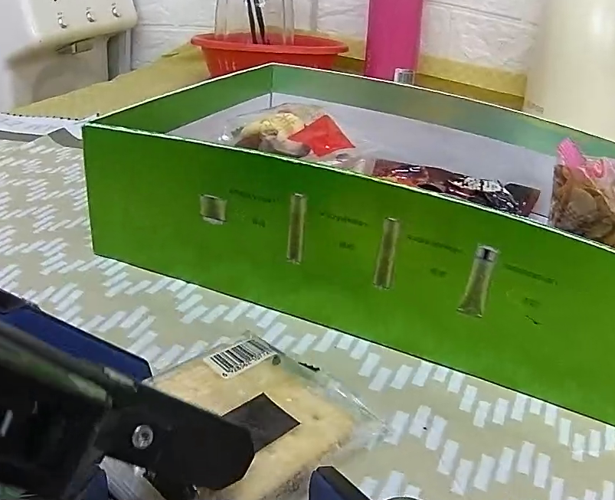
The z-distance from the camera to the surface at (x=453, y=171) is 0.40 m.
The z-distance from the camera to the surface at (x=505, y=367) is 0.21 m.
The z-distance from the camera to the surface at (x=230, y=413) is 0.17 m.
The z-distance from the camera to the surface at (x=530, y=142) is 0.37 m.
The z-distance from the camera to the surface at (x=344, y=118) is 0.42 m.
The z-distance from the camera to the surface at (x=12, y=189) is 0.35 m.
